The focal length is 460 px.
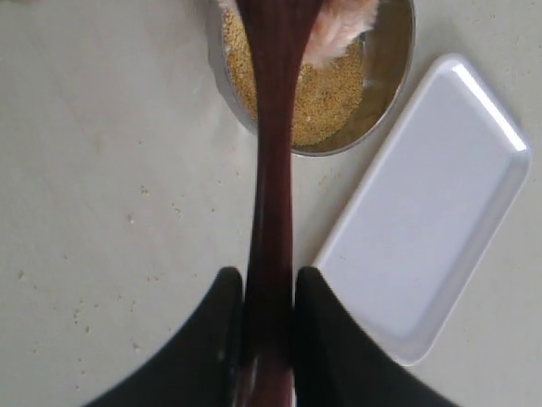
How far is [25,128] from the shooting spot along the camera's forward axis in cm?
25.7

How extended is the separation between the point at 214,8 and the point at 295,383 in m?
0.241

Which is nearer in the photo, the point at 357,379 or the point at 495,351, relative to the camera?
the point at 357,379

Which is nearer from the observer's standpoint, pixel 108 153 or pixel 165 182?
pixel 108 153

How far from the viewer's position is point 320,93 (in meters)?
0.296

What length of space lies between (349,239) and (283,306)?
0.301 m

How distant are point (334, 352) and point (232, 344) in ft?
0.064

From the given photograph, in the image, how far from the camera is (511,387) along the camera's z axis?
608 mm

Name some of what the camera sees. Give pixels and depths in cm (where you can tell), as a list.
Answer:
- wooden spoon (274,161): 10.7 cm
- teddy bear (346,13)

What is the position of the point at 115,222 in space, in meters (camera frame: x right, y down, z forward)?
(-0.100, 0.012, 0.297)

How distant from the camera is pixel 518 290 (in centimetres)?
55.6

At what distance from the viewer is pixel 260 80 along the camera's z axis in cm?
10.8

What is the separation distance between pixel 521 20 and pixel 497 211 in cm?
19.1

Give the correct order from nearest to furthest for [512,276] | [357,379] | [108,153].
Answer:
[357,379]
[108,153]
[512,276]

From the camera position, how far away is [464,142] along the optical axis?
0.440m

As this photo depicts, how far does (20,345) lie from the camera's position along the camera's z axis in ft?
0.948

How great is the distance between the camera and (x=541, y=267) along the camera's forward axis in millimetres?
569

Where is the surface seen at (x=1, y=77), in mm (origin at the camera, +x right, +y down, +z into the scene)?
(-145, -68, 245)
